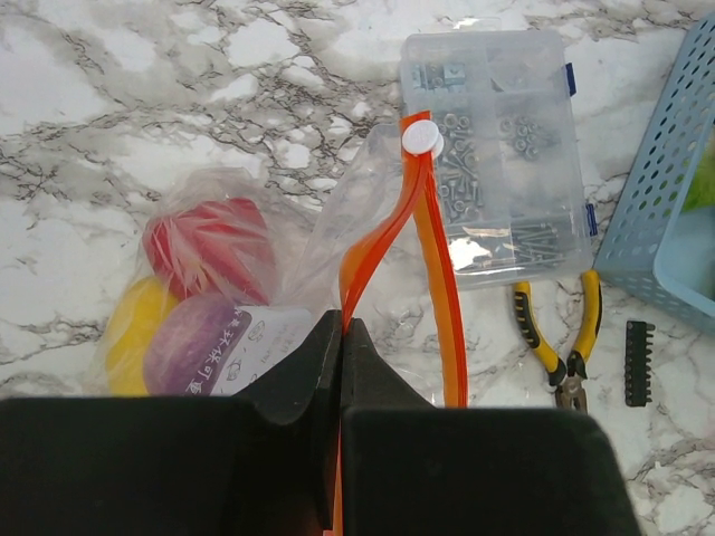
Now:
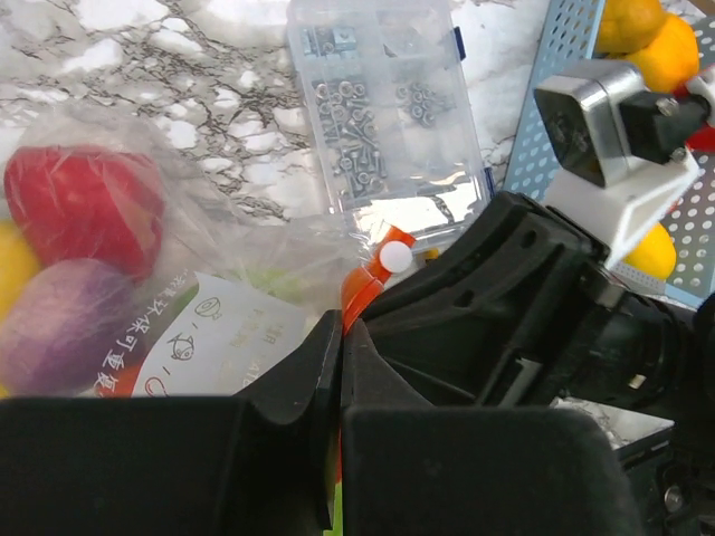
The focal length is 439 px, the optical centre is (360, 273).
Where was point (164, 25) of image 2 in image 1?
[294, 62]
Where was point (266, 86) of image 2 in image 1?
[376, 116]
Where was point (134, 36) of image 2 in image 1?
[269, 71]
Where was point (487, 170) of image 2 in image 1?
[589, 206]
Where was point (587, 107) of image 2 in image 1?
moved
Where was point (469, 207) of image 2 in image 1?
[565, 242]
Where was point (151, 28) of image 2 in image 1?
[283, 64]
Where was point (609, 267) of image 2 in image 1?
moved
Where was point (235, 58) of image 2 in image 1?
[351, 90]
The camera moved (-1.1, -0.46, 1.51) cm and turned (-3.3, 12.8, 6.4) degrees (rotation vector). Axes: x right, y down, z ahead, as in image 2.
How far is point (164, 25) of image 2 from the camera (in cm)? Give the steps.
Same point in image 1: (294, 62)
Lens distortion: small
Corrected for the turn = (294, 62) rotated by (3.3, -12.8, -6.4) degrees = (157, 29)
Parallax in x = 157 - 164 = -7 px, too small to triangulate
Estimated depth ≈ 31.6 cm
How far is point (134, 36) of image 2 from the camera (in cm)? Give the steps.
Same point in image 1: (269, 71)
Lens distortion: small
Corrected for the turn = (269, 71) rotated by (3.3, -12.8, -6.4) degrees = (128, 39)
Parallax in x = 128 - 134 = -6 px, too small to triangulate
Estimated depth ≈ 30.9 cm
